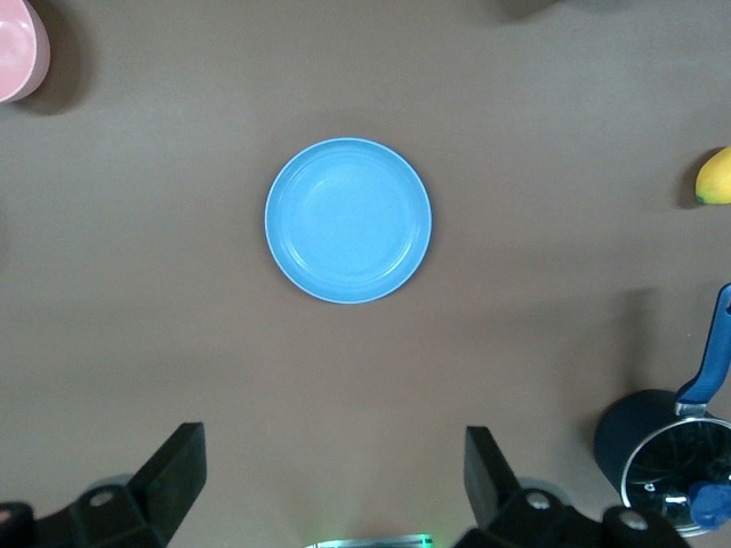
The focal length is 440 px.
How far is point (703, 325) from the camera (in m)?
0.589
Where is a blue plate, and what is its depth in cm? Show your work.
Position in the image: (348, 211)
Edge pixels: (265, 220), (431, 220)
Size in the image = 431 - 265 = 166 px
Real size ≈ 20.1 cm
Distance = focal length × real size / size in the image = 440 × 20.1 / 166 = 53.3 cm
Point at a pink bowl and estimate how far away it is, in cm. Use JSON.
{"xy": [24, 39], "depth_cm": 49.6}
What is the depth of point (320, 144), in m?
0.517
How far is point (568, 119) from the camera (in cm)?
52.6
